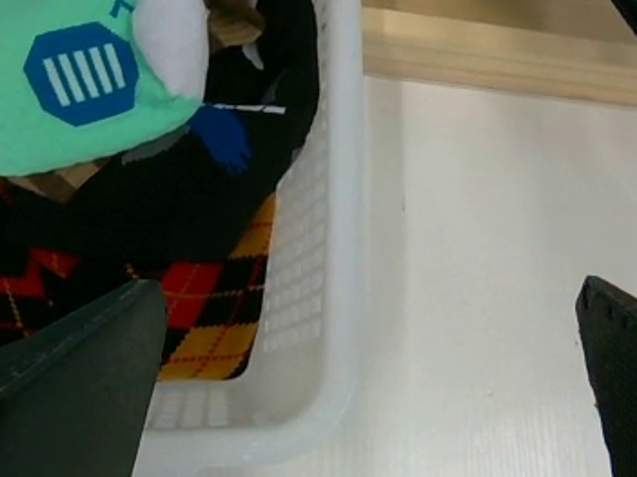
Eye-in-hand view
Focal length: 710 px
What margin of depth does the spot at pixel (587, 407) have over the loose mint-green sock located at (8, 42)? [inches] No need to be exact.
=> The spot at pixel (587, 407) sits 4 inches further back.
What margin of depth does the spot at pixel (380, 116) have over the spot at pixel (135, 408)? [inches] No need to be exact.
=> The spot at pixel (380, 116) sits 11 inches further back.
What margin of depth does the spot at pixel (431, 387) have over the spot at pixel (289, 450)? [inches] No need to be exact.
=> The spot at pixel (431, 387) sits 5 inches further back.
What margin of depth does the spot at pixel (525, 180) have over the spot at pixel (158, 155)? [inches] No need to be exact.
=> The spot at pixel (525, 180) sits 3 inches further back.
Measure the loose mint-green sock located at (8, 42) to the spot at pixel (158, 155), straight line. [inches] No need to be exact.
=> That's roughly 3 inches.
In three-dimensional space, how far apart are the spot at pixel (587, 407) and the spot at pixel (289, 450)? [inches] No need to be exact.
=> Best guess: 8 inches.
